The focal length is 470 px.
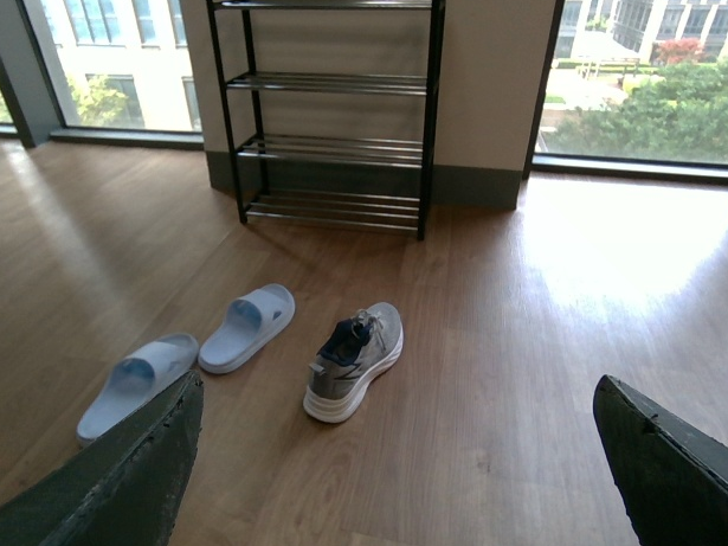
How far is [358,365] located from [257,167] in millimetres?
926

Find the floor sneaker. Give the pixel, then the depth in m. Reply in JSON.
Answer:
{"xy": [354, 363], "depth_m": 0.714}

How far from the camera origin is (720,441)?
678 millimetres

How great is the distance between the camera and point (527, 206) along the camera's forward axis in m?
1.393

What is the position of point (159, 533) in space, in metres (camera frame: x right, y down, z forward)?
(-0.036, 0.046, 0.081)

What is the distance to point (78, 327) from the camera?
36.38 inches

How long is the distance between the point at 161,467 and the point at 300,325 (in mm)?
845

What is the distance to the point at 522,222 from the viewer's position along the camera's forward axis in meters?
1.302

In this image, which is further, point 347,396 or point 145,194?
point 145,194

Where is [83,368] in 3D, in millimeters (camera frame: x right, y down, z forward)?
(-500, 171, 827)

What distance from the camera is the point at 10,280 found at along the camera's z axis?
1065 millimetres

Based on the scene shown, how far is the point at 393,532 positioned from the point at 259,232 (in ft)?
2.819

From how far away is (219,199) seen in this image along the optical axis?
1.450 meters

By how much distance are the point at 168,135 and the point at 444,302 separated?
1.508 metres

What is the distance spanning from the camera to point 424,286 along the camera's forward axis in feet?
3.376

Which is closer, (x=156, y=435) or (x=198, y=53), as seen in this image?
(x=156, y=435)

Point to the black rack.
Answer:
(330, 83)

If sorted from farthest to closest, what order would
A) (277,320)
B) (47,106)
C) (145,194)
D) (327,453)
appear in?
1. (47,106)
2. (145,194)
3. (277,320)
4. (327,453)

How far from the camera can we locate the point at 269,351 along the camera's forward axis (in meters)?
0.857
